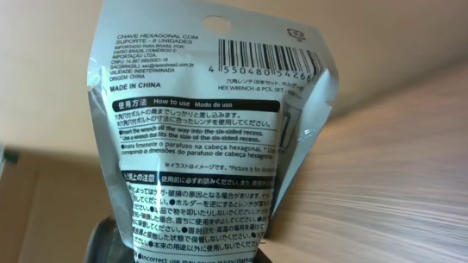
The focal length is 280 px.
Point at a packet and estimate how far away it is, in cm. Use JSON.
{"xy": [209, 106], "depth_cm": 7.4}
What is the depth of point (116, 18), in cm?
8.4
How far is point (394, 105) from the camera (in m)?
0.21
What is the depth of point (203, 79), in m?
0.07
